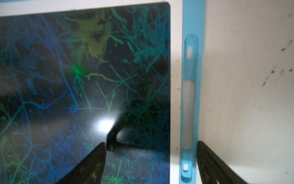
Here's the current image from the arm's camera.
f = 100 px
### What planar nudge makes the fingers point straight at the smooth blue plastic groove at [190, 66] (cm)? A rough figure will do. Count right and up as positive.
+3, +7

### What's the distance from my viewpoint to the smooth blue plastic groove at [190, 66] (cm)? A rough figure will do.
8

